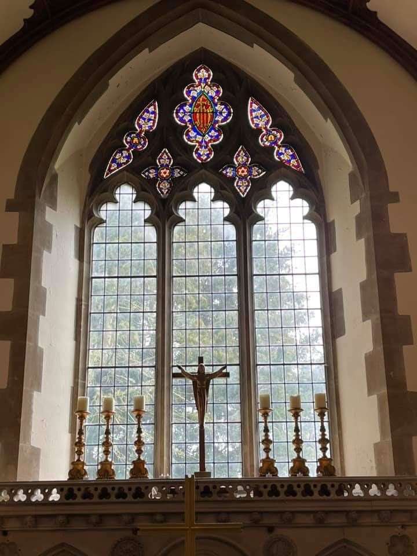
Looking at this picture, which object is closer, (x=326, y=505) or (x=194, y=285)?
(x=326, y=505)

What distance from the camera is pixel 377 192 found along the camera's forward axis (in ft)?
32.8

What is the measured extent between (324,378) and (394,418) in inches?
69.6

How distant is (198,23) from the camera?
11.3m

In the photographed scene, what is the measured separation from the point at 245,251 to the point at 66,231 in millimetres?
2419

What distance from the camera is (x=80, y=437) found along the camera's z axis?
8586 mm

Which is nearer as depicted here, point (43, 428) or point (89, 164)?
point (43, 428)

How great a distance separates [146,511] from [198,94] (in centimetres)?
656

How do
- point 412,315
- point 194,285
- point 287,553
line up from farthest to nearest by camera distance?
point 194,285, point 412,315, point 287,553

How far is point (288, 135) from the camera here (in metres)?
11.8

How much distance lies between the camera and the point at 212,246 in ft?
37.1

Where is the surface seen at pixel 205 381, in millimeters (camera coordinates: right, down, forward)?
(-29, 1140, 8984)

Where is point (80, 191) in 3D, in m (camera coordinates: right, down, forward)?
(-1.79, -1.20, 11.42)

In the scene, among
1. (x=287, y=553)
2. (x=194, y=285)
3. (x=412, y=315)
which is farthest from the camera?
(x=194, y=285)

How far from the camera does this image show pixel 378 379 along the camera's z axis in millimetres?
9266

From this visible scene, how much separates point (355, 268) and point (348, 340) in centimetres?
90

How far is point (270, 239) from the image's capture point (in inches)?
446

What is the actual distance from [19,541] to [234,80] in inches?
284

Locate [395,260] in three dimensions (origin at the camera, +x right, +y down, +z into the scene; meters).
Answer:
(2.21, -0.21, 9.65)

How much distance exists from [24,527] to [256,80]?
7.11m

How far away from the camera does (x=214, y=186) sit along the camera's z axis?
1169cm

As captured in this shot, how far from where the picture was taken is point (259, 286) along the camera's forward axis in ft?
36.4
